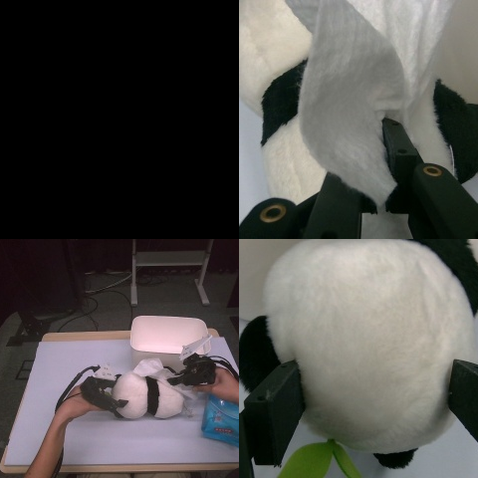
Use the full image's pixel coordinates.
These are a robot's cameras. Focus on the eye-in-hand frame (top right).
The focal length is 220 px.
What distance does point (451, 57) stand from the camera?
20.2cm

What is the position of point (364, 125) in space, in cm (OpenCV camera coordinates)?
(0.3, 0.2, 9.4)

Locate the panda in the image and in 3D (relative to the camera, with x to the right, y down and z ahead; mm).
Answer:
(263,60), at (-63, -39, 142)

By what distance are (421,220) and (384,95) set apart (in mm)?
63

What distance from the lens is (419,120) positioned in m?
0.127

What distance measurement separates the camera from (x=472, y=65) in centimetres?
17.6

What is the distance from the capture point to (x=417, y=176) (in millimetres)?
67

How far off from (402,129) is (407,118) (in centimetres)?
3.0

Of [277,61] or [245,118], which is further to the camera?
[245,118]

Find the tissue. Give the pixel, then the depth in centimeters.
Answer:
(352, 94), 9.5 centimeters

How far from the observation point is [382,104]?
0.111 metres

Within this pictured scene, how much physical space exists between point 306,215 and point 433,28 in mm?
115

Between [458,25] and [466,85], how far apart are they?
0.051 meters

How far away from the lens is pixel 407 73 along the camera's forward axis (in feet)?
0.392

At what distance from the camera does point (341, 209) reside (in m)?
0.054

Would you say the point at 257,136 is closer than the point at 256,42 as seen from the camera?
No

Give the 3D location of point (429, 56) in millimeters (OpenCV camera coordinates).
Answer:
(41, -36, 124)

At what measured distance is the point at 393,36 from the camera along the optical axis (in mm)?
123
